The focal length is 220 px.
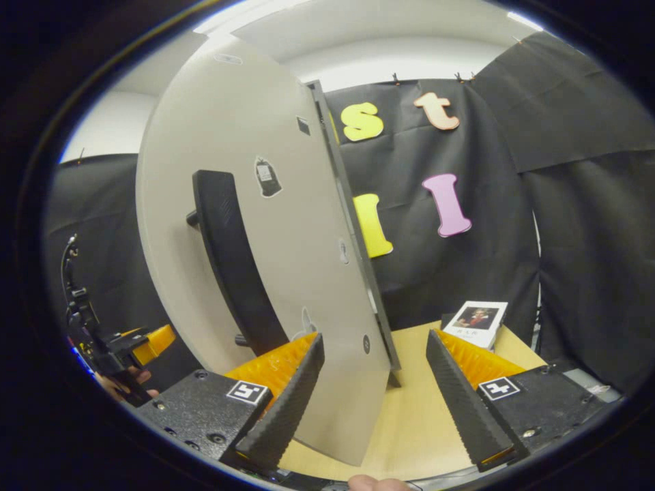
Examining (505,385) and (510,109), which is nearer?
(505,385)

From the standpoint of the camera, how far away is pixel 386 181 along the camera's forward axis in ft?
2.98

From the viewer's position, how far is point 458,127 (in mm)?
774

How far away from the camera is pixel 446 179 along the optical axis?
0.82 m

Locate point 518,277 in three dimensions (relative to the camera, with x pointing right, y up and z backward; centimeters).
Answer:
(89.0, -17.3, -72.8)

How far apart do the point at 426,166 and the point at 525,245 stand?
2.105ft

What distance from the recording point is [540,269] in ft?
2.20

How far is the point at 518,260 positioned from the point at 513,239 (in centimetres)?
11.8

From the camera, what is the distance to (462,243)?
32.36 inches

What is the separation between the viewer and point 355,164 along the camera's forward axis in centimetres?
93.8

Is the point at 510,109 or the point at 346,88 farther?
the point at 346,88

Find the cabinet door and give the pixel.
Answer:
(271, 224)

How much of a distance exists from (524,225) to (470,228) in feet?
0.98

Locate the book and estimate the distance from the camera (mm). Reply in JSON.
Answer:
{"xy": [477, 322], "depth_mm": 496}

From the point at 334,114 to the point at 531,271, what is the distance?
134.5 cm

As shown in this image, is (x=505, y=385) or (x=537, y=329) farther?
(x=537, y=329)

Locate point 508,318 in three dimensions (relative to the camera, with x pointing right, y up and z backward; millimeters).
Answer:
(879, -420, -749)

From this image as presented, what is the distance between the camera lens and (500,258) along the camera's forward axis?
763mm

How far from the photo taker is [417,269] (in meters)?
0.89
